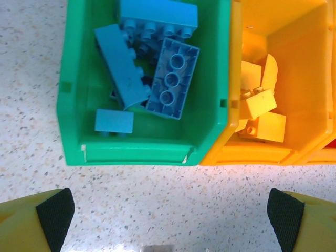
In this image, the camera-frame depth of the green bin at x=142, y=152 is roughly 18 cm.
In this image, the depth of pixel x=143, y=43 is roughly 19 cm.
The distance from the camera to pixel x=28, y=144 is 19 cm.
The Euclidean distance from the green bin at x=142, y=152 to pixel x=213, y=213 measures 13 cm.
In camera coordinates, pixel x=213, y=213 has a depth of 24 cm.
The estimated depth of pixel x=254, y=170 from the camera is 26 cm.
